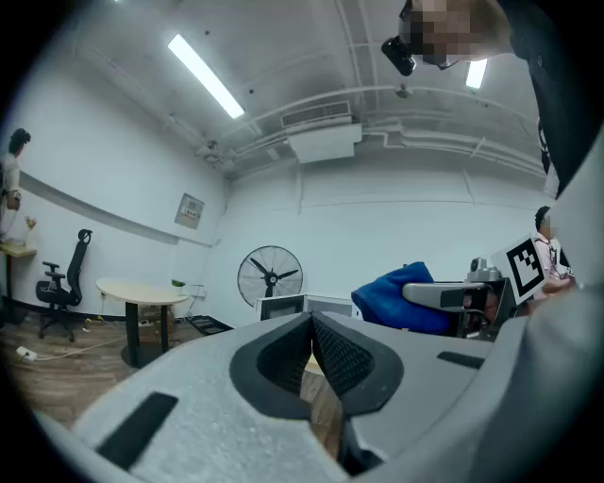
Locate the blue cloth with one point.
<385, 297>
